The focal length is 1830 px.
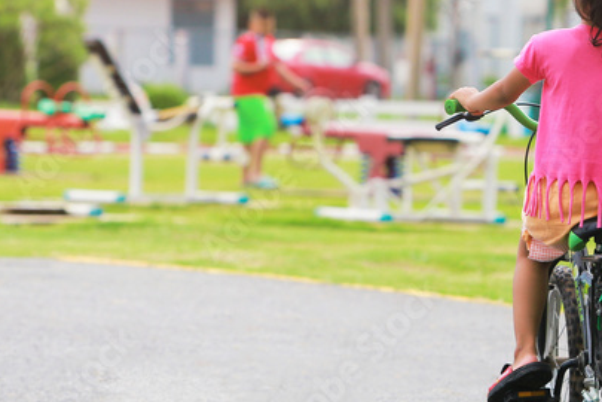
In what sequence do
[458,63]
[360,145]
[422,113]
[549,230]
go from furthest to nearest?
[458,63] → [422,113] → [360,145] → [549,230]

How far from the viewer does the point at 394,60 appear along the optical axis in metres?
63.0

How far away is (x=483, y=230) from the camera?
581 inches

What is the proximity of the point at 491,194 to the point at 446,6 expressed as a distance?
1787 inches

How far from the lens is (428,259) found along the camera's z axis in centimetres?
1222

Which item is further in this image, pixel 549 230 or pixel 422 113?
pixel 422 113

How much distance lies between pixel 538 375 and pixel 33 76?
103 ft

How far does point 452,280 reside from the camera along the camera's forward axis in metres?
11.1

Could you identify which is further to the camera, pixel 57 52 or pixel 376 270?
pixel 57 52

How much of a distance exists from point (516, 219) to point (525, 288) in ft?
33.2

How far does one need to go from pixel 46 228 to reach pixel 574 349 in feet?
29.4

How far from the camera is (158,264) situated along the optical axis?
11801mm

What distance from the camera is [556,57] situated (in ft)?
18.2

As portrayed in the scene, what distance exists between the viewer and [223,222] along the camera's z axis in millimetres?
14903

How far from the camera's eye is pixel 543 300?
585 cm

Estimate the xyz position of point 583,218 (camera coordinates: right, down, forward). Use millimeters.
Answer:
(852, 52, 5483)

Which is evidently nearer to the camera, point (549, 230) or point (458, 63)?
point (549, 230)

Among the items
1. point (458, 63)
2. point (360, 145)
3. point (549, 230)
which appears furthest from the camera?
point (458, 63)

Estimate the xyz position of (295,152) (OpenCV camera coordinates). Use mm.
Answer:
(-76, -636, 24118)

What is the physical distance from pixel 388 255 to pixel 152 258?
63.2 inches

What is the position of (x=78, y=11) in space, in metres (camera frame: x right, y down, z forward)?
(-4.45, -3.80, 36.93)

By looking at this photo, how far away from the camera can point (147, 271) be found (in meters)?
11.3

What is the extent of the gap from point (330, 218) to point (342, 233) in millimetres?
1123
